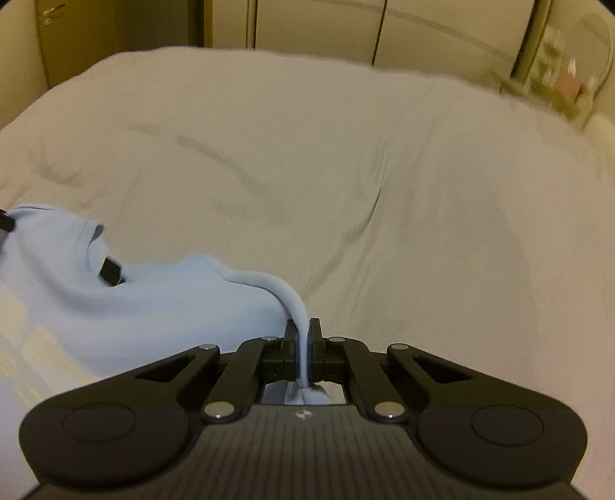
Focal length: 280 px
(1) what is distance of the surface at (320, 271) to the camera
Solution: roughly 246 mm
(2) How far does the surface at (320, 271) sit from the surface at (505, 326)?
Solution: roughly 185 mm
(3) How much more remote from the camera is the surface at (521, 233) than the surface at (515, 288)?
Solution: roughly 46 mm
